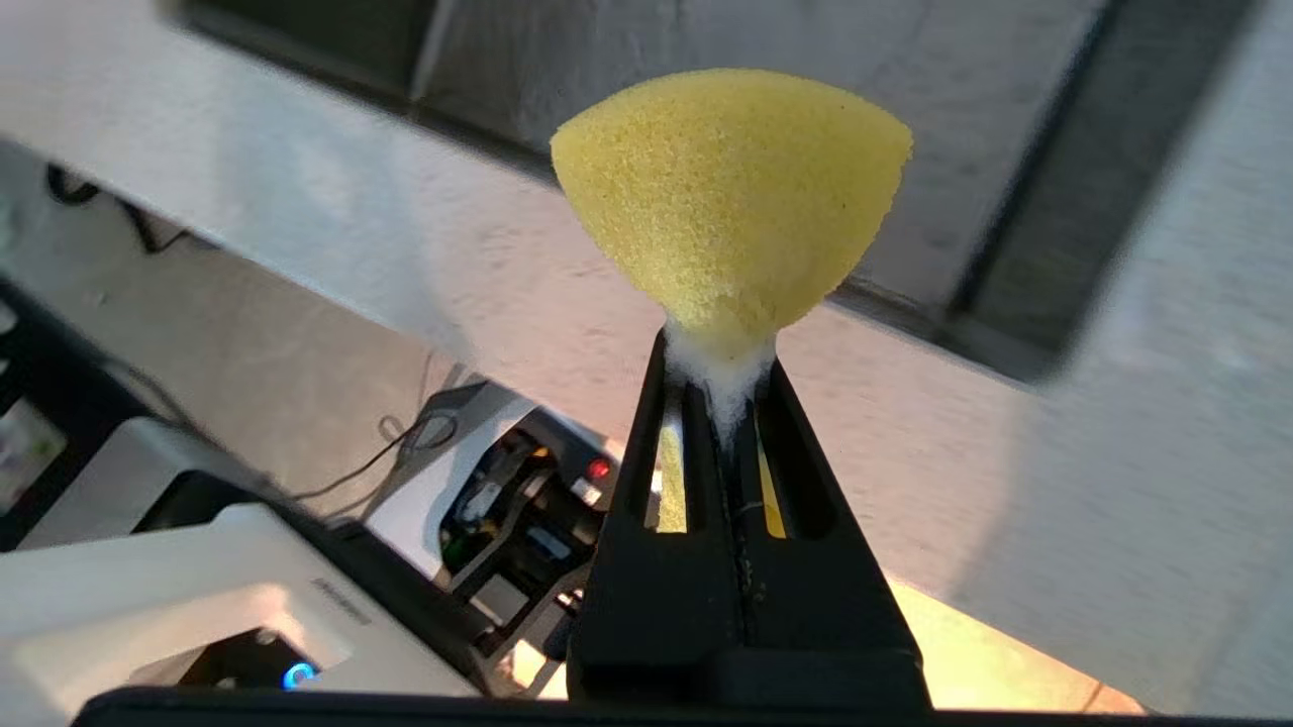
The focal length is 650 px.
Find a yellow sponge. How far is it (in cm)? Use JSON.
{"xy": [729, 168], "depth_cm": 9.5}
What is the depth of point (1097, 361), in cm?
26.7
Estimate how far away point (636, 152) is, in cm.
9.9
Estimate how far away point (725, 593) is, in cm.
7.2
